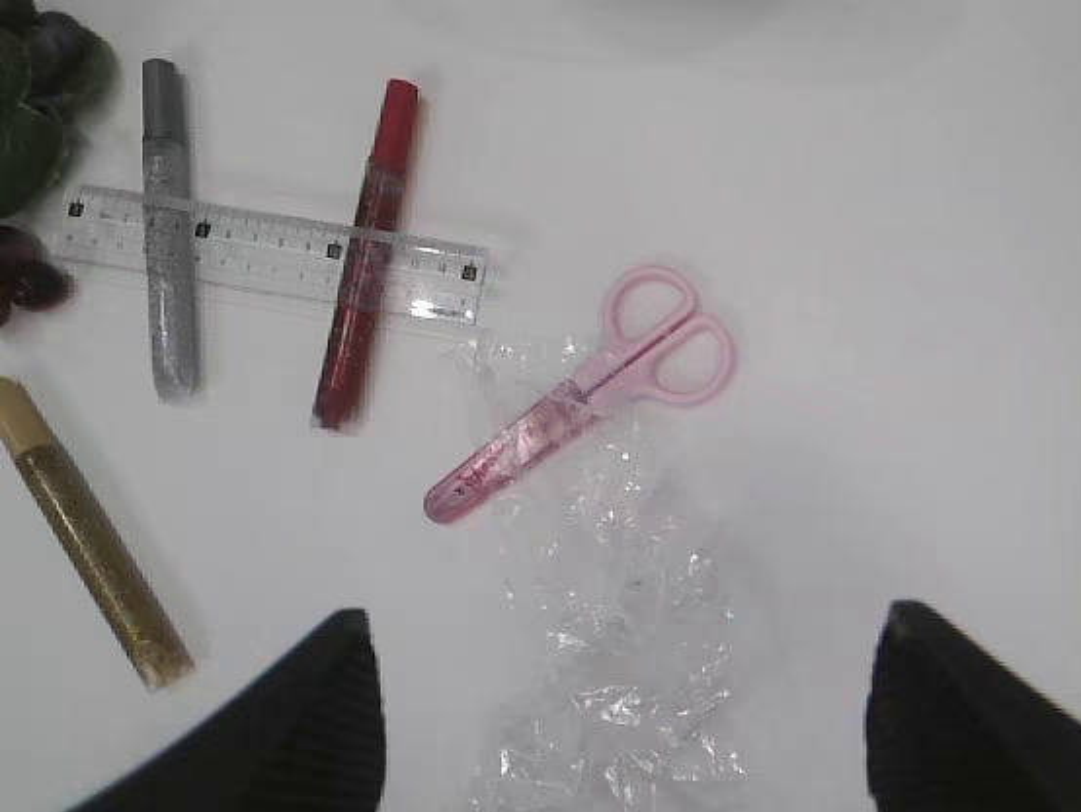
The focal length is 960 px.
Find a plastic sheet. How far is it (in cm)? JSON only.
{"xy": [617, 746], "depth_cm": 32.3}
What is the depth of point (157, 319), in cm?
34.8
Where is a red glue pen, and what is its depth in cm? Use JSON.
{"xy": [340, 391], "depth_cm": 33.9}
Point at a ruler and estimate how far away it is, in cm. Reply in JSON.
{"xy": [254, 252], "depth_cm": 34.6}
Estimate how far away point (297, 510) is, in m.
0.346
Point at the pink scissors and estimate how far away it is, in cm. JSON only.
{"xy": [621, 375], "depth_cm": 33.8}
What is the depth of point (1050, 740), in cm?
8.5
